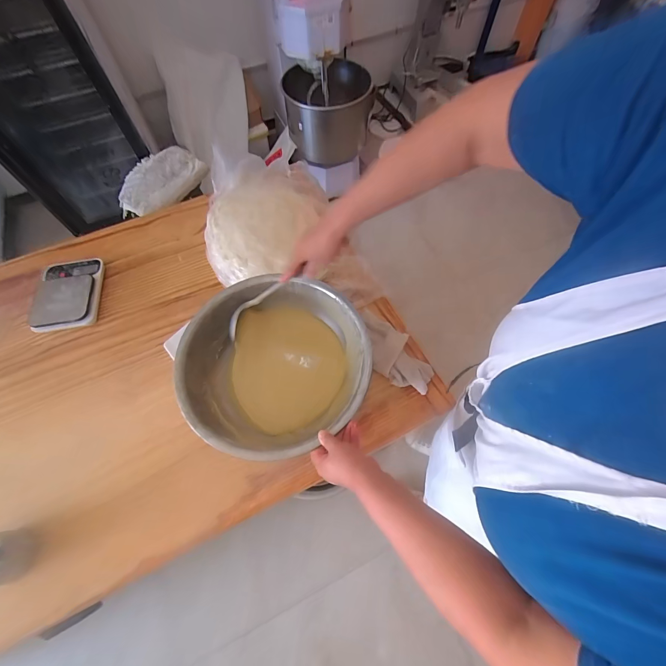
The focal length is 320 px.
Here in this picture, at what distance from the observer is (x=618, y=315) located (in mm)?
202

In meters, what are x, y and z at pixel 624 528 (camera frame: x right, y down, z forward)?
(0.156, 0.105, 0.172)

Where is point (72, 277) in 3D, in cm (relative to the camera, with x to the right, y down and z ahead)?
(-55.7, -11.9, 68.8)

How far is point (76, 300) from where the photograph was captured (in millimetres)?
665

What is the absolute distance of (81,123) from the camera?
1.037 m

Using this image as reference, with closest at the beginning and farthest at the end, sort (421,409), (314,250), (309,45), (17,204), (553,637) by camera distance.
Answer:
(553,637)
(314,250)
(421,409)
(309,45)
(17,204)

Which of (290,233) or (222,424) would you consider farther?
(290,233)

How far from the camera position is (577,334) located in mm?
227

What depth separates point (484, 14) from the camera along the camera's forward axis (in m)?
1.262

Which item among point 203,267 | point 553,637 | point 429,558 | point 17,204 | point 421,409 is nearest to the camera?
point 553,637

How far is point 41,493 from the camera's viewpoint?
0.539 meters

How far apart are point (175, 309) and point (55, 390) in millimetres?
268

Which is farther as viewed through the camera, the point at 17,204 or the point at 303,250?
the point at 17,204

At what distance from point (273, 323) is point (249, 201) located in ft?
0.997

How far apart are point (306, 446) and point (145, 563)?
30.0 cm

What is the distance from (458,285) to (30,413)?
1.655m

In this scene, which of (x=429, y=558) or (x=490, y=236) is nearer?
(x=429, y=558)

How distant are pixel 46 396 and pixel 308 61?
1.292 m

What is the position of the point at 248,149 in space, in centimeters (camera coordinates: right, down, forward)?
(-39.1, -84.8, 149.3)

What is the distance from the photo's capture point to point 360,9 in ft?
4.039

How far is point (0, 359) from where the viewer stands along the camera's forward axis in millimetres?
648

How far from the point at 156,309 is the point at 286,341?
1.041ft

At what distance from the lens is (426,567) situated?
303 mm
